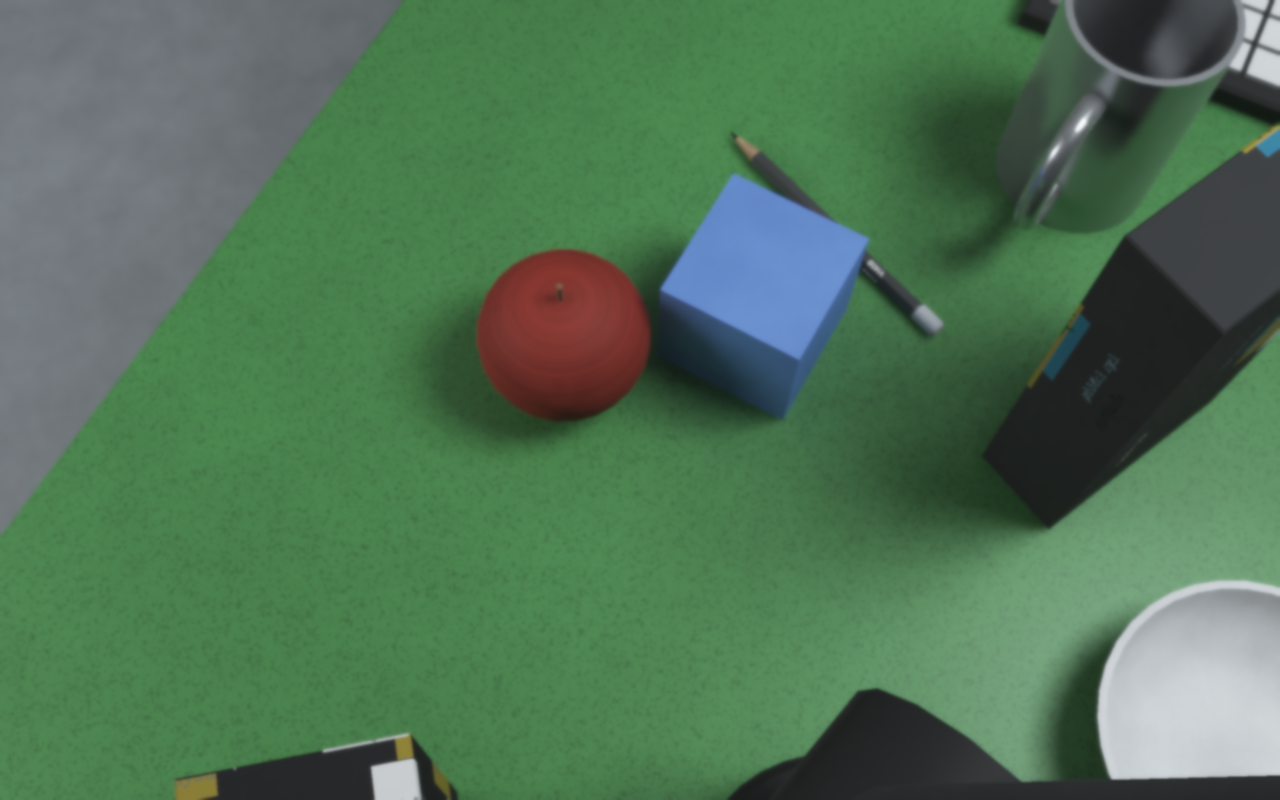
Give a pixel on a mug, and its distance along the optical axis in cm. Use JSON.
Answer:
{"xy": [1111, 106], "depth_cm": 54.8}

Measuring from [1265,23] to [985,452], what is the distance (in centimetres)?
26.1

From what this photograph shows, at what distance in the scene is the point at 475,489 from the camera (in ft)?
1.91

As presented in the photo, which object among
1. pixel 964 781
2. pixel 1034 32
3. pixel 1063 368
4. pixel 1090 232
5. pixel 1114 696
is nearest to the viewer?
pixel 964 781

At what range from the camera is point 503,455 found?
0.59 m

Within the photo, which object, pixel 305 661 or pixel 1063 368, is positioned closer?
pixel 1063 368

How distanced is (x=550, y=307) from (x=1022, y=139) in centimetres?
22.3

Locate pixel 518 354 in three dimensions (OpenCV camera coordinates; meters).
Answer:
(-0.047, -0.018, 0.544)

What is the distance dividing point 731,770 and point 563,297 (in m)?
0.19

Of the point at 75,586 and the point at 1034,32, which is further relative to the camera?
the point at 1034,32

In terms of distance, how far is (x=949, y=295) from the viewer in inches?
24.35

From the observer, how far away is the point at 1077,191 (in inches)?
23.69

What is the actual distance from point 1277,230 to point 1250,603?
18.2cm

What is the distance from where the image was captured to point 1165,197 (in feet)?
2.10

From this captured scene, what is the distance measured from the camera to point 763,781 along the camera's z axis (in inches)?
19.77

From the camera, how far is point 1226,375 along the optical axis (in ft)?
1.76

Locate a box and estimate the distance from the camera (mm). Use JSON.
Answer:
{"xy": [1151, 337], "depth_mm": 438}

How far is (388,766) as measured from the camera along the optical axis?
1.354ft

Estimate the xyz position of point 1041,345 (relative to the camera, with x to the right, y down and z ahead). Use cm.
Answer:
(17.4, -2.4, 60.9)
